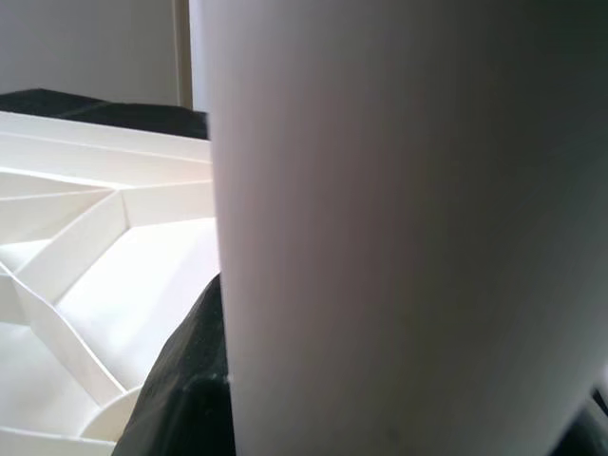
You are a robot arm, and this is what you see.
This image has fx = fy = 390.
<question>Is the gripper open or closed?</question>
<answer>It can't be told, because a large pale object close to the camera blocks much of the view and no jaws can be clearly made out.</answer>
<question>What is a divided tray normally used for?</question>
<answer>It is normally used to keep small items sorted and separate.</answer>
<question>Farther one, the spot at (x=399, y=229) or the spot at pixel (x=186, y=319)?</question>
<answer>The spot at pixel (x=186, y=319).</answer>
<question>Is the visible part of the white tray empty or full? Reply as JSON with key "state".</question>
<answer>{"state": "empty"}</answer>
